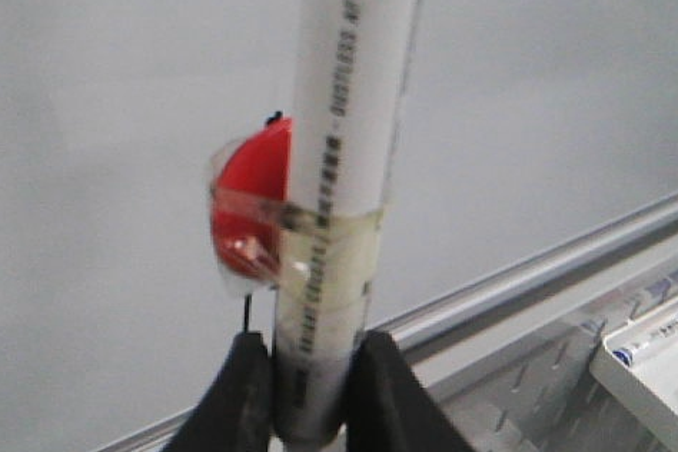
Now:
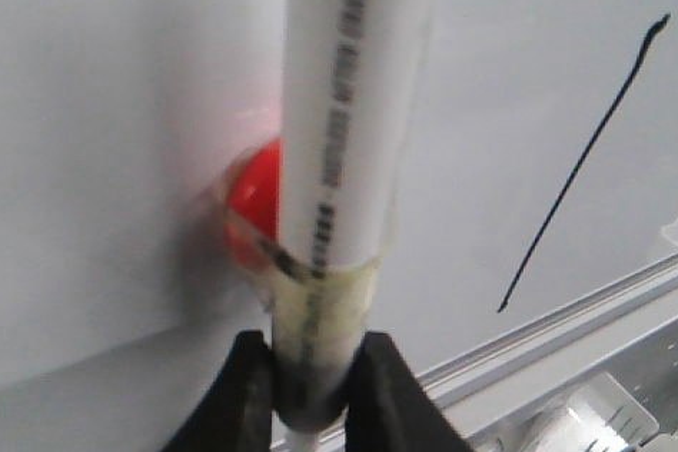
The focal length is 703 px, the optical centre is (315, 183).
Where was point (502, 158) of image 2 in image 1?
[173, 227]
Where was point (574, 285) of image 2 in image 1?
hidden
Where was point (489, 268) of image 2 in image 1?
[212, 317]
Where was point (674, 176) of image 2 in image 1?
[389, 234]
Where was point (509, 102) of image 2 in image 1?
[155, 185]
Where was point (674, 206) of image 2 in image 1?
[408, 259]
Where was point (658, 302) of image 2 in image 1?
[462, 346]
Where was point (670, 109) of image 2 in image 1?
hidden
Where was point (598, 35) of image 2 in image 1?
[221, 133]
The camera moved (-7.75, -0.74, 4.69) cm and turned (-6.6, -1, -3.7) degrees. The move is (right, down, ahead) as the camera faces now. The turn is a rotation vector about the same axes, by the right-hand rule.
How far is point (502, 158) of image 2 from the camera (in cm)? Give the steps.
Same point in image 1: (173, 227)
Lens distortion: small
With the camera's turn undone = (173, 227) rotated by (6.6, 1, 3.7) degrees = (186, 137)
Shift in x = 186 - 502 = -316 px
Pixels from centre = 186 - 315 = -129 px
Depth = (focal length · move right - pixels from centre · move ahead) / shift = (703 · (-7.75) - (-129) · 4.69) / (-316) = (-5448.25 - (-605.01)) / (-316) = -4843.24 / (-316) = 15.3 cm
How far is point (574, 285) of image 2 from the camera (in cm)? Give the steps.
Same point in image 1: hidden, so can't triangulate
Depth by eye ≈ 22.8 cm
